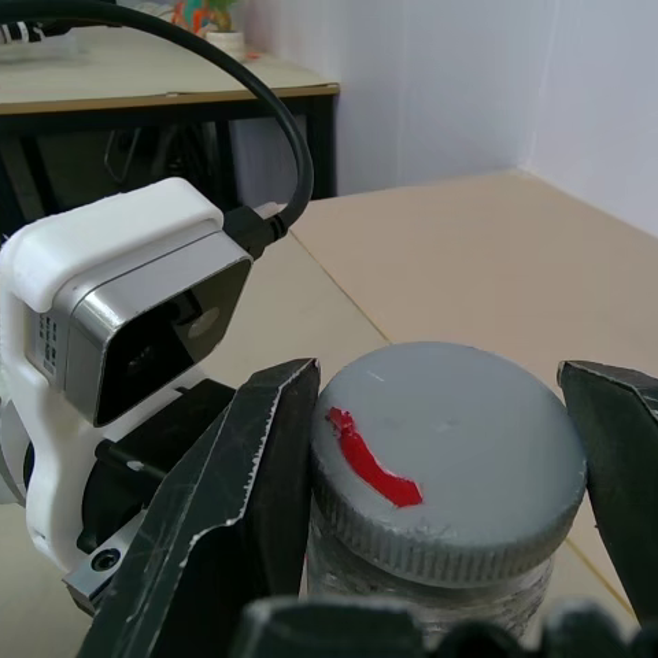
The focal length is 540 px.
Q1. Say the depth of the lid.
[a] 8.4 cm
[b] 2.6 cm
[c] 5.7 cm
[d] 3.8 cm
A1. a

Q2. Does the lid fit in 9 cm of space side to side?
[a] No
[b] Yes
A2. b

